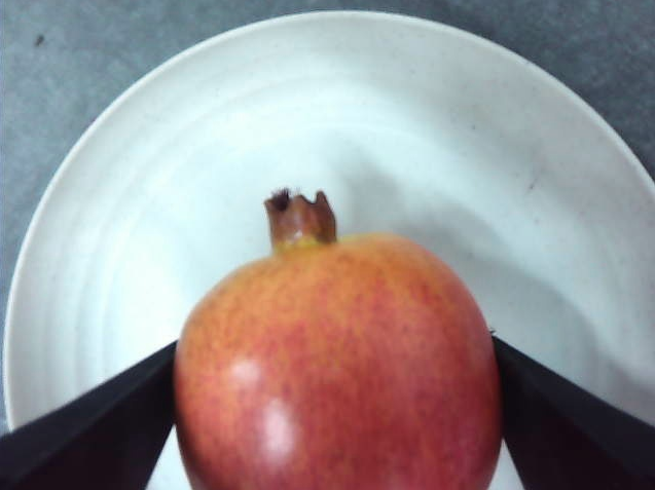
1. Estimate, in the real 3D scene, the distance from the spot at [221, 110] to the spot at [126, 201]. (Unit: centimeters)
As the crow flies, the spot at [221, 110] to the spot at [126, 201] is 4.3 centimeters.
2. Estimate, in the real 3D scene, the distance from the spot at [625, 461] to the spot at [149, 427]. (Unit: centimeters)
As the crow flies, the spot at [625, 461] to the spot at [149, 427] is 9.1 centimeters.
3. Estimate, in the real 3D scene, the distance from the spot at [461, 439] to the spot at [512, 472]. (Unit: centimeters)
As the crow flies, the spot at [461, 439] to the spot at [512, 472] is 6.7 centimeters.
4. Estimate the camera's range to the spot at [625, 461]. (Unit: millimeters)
The spot at [625, 461] is at a depth of 71 millimeters.
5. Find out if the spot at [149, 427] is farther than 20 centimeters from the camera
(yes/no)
No
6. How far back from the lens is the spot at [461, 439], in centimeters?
The spot at [461, 439] is at a depth of 8.5 centimeters.
